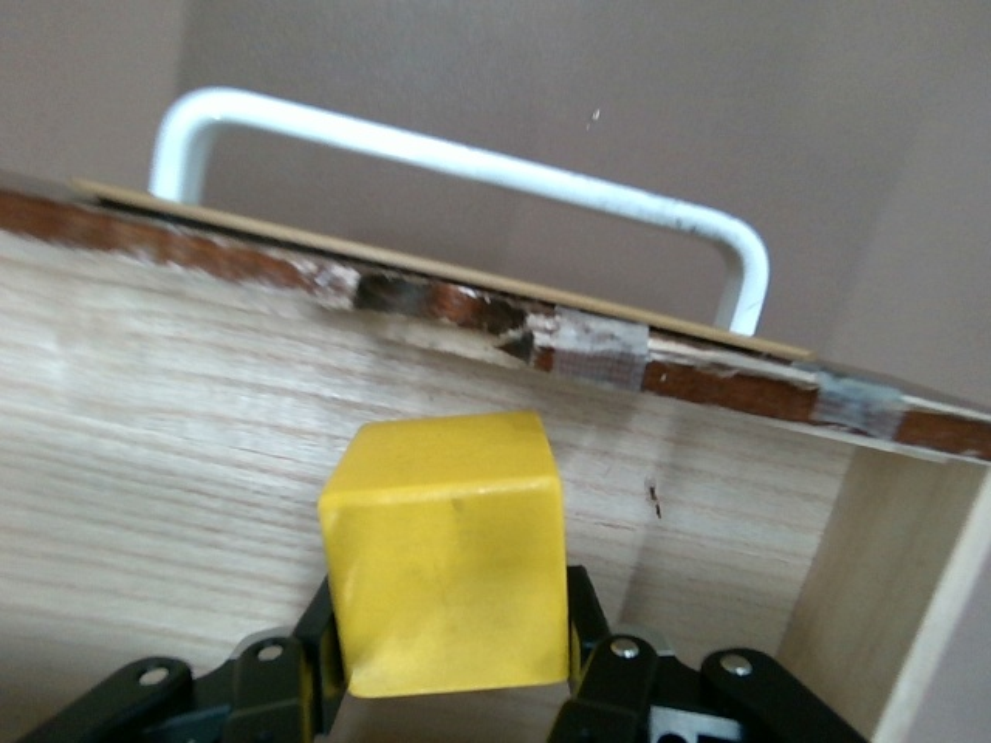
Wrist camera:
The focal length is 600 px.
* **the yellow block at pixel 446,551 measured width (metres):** 0.05
